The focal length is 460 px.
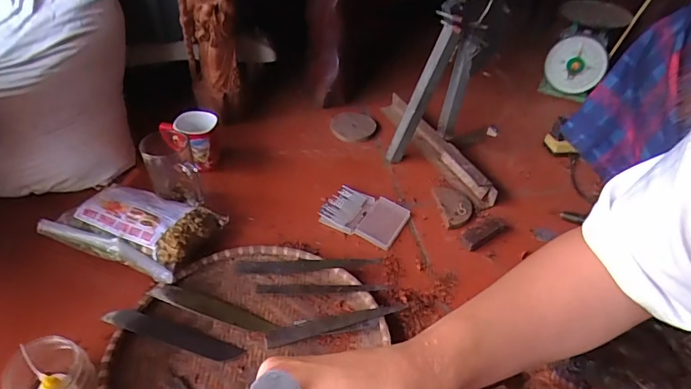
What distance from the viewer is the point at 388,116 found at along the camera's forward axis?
0.977 meters

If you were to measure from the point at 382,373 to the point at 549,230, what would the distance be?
2.062 feet

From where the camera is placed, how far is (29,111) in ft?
2.363

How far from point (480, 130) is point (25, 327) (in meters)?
0.866

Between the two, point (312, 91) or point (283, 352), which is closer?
point (283, 352)

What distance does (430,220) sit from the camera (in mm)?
782

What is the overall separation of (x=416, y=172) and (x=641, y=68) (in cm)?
44.7

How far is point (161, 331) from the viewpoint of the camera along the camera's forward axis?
0.589 metres

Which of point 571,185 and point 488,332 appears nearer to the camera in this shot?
point 488,332

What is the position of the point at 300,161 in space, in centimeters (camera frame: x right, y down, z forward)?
(-8.8, -6.4, 89.1)

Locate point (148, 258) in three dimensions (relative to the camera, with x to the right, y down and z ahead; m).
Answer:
(-0.275, 0.090, 0.635)

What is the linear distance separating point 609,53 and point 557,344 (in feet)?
3.259

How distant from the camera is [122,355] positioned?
1.828ft

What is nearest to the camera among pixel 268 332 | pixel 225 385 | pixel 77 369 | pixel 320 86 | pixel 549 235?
pixel 77 369

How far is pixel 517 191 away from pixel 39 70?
84.8cm

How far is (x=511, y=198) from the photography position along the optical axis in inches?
32.77

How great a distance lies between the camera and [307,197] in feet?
2.754

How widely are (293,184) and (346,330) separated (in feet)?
1.121

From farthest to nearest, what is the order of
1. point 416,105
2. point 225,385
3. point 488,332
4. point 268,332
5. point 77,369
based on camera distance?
point 416,105 > point 268,332 > point 225,385 > point 77,369 > point 488,332

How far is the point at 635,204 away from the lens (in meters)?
0.306

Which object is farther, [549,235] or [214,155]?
[214,155]

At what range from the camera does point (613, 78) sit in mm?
507

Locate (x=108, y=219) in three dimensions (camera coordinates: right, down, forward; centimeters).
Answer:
(-34.8, 3.7, 67.0)
